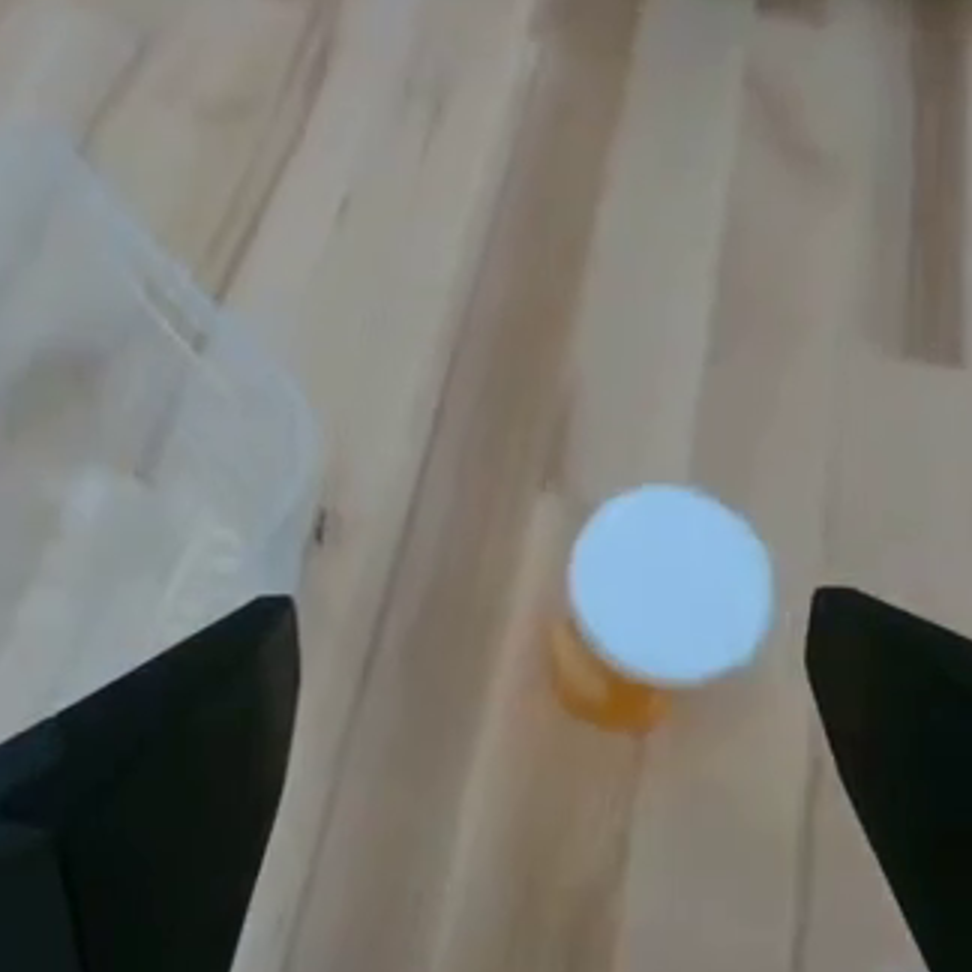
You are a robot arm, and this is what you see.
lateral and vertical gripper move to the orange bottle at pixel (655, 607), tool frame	right 32 mm, then down 45 mm
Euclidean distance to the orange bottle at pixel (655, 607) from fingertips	107 mm
